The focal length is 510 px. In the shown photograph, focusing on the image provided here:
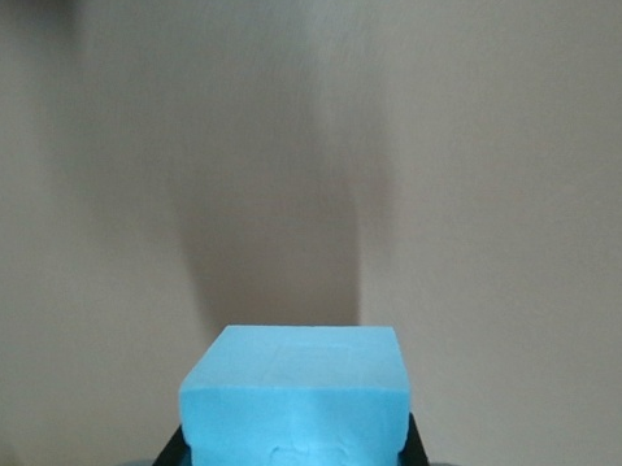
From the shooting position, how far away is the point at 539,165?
0.721ft

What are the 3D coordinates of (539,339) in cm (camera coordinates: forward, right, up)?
(22.9, 10.8, -5.0)

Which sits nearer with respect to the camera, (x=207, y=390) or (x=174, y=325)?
(x=207, y=390)

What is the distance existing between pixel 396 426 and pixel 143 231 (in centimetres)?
14.3

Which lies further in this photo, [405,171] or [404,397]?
[405,171]

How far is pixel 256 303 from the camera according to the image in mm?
226

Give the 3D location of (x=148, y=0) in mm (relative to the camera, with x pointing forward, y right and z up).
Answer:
(211, -65, 93)

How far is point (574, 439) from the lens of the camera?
236 mm

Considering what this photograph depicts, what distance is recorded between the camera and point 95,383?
0.754ft

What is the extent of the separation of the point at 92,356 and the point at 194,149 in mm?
104

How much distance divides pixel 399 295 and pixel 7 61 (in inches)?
7.52

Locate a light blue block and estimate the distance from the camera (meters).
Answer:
[295, 390], 0.128 meters

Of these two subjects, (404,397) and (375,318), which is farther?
(375,318)

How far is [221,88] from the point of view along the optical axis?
0.705 ft

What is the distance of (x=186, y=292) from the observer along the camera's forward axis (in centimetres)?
22.5

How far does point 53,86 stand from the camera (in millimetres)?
214

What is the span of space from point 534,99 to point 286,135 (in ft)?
0.35

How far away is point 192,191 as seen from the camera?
0.22 meters
